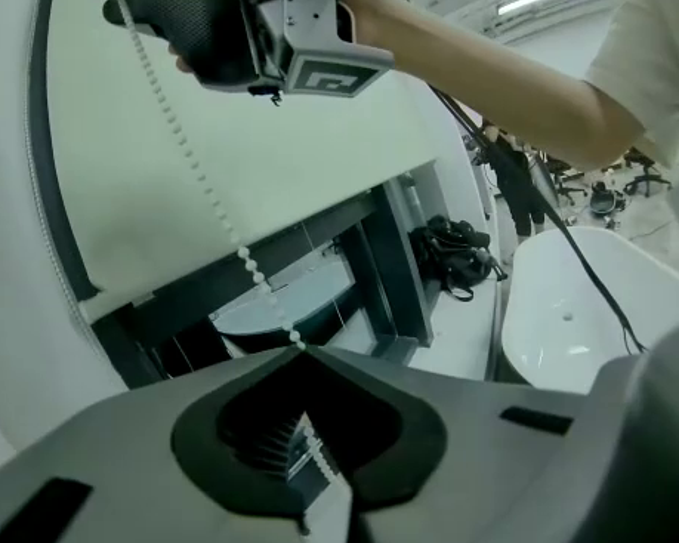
Measured from the camera, the closer of the spot at pixel (410, 309) and the spot at pixel (454, 209) is the spot at pixel (410, 309).
Measured from the camera, the closer of the spot at pixel (457, 301) and the spot at pixel (386, 185) is the spot at pixel (386, 185).
Measured from the camera, the closer of the spot at pixel (382, 324) and the spot at pixel (446, 286) is the spot at pixel (382, 324).
The estimated depth of the spot at pixel (478, 252) from the camera is 98 cm.
A straight line from the spot at pixel (457, 301) to the spot at pixel (386, 185) would be 65 cm long.
